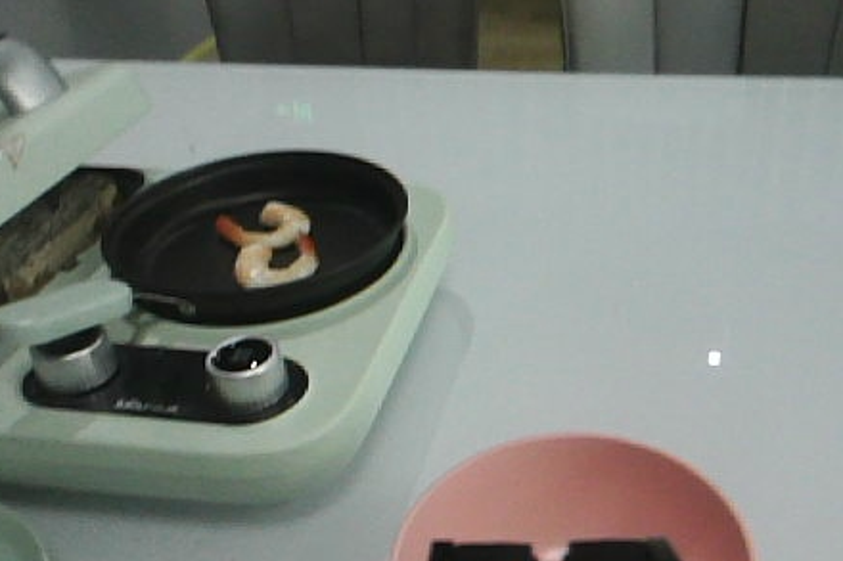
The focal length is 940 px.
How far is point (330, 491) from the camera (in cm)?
46.6
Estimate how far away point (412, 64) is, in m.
1.621
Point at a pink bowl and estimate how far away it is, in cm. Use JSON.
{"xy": [548, 493], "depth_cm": 41.1}
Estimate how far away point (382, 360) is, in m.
0.462
